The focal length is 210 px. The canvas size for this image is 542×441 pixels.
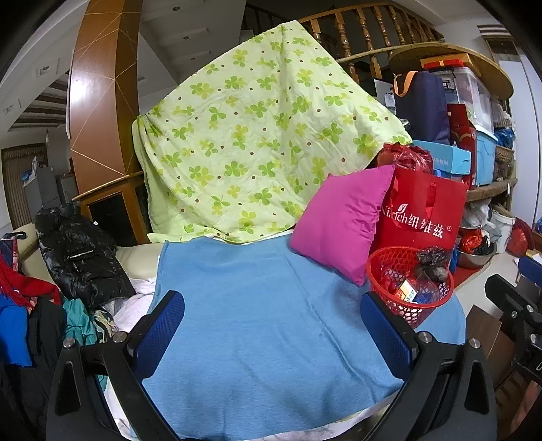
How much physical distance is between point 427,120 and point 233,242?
3.581ft

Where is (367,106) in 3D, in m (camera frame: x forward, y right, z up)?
(0.765, 0.454, 0.585)

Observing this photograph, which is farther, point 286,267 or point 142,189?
point 142,189

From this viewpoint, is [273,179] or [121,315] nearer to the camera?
[121,315]

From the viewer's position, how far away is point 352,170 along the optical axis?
0.867 metres

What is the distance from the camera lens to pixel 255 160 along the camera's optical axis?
117.5cm

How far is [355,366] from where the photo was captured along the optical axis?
1.159 ft

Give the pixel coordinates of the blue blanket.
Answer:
[271, 322]

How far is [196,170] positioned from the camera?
1.107 m

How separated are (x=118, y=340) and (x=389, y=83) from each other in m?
1.949

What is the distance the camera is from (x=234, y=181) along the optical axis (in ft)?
3.836

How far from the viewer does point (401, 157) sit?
58.5 cm

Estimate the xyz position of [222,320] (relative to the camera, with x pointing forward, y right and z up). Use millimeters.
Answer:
(547, -138, -253)

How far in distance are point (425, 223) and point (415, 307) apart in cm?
29.4

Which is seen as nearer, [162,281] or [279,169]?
[162,281]

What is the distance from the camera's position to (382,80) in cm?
115.7

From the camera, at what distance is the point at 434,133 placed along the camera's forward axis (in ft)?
2.064

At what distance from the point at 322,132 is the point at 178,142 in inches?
31.79
